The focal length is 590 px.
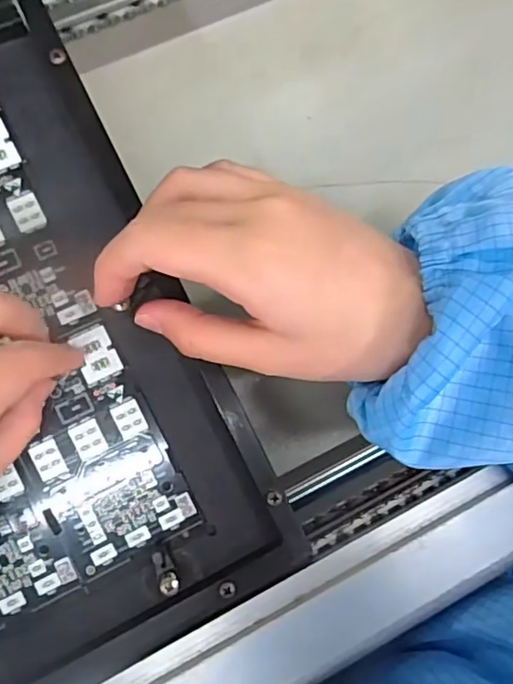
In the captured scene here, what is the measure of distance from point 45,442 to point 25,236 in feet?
0.290

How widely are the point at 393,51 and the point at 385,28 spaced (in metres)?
0.016

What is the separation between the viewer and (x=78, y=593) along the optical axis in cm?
25.3

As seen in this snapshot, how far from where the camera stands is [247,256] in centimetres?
18.5

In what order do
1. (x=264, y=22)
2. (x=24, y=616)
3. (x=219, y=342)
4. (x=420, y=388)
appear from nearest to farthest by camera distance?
1. (x=420, y=388)
2. (x=219, y=342)
3. (x=24, y=616)
4. (x=264, y=22)

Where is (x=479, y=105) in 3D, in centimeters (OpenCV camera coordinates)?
(15.4, -16.4, 40.3)

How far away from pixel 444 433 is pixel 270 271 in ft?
0.287

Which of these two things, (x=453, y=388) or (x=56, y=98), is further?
(x=56, y=98)

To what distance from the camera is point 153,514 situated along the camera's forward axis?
0.258 m

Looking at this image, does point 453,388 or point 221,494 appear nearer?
point 453,388

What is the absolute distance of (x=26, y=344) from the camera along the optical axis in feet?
0.712

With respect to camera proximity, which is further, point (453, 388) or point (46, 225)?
point (46, 225)

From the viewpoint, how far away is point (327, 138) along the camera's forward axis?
385 mm

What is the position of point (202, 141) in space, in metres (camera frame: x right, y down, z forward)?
(-0.033, -0.125, 0.372)

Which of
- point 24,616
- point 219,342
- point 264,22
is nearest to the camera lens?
point 219,342

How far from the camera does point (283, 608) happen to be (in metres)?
0.255

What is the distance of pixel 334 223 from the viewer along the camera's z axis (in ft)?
0.672

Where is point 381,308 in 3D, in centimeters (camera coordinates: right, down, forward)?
(4.3, -1.1, 19.9)

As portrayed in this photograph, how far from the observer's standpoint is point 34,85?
0.262m

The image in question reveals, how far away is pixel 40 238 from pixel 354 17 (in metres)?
0.270

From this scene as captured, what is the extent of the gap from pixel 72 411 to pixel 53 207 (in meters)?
0.089

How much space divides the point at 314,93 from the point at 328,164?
50mm

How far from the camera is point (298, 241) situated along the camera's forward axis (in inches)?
7.44
